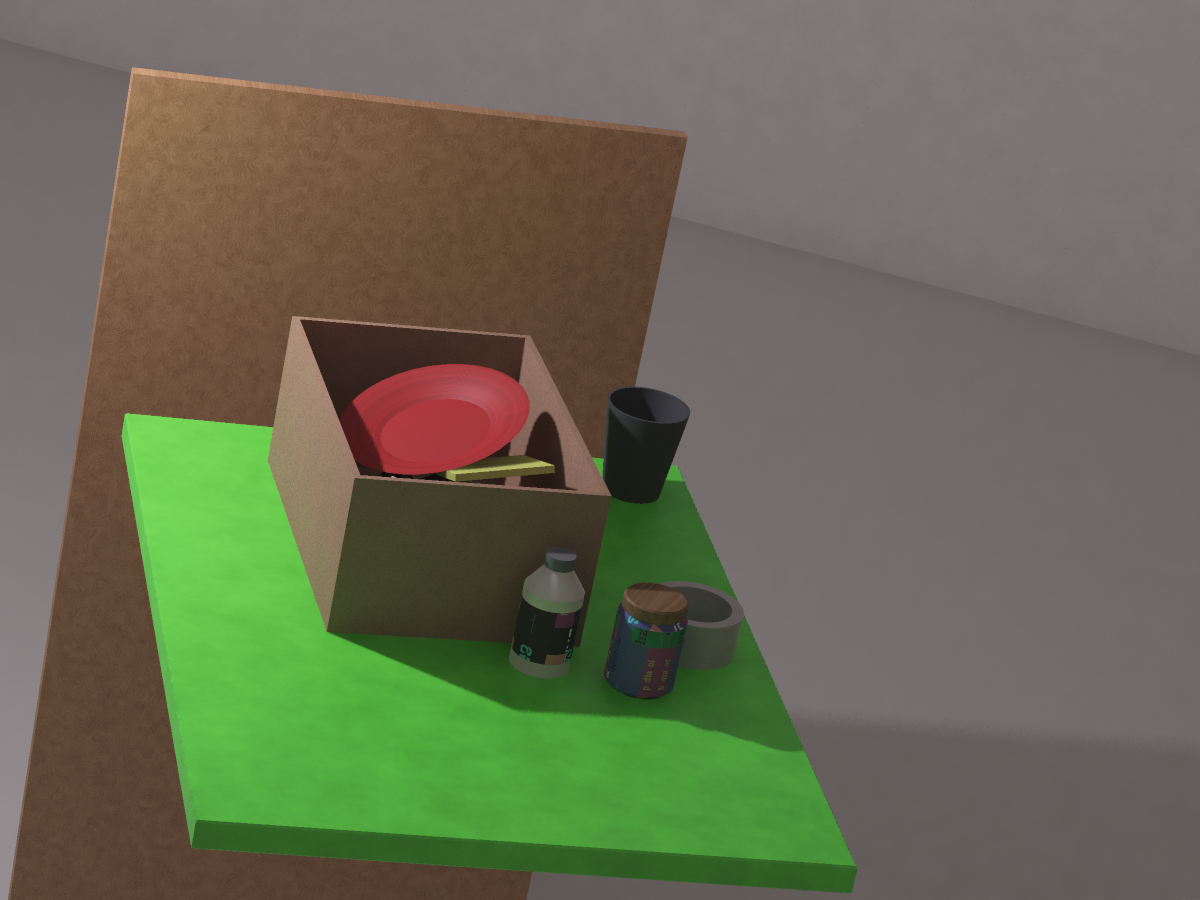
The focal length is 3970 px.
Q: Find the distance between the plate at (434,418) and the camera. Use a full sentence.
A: The plate at (434,418) appears at a camera distance of 411 centimeters.
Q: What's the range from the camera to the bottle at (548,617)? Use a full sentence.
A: The bottle at (548,617) lies at roughly 388 centimeters from the camera.
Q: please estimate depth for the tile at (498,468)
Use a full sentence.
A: The tile at (498,468) has a depth from the camera of 400 centimeters.
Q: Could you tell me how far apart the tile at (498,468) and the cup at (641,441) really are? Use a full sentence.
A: The straight-line distance between the tile at (498,468) and the cup at (641,441) is 31 centimeters.
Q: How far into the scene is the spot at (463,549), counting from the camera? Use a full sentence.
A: The camera's distance to the spot at (463,549) comes out to 390 centimeters.
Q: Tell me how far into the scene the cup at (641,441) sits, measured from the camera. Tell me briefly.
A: The cup at (641,441) is at a depth of 427 centimeters.
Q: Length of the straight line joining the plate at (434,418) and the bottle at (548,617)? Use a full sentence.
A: The bottle at (548,617) lies at a distance from the plate at (434,418) of about 32 centimeters.
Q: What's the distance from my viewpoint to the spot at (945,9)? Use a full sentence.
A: In this image, the depth of the spot at (945,9) is roughly 727 centimeters.
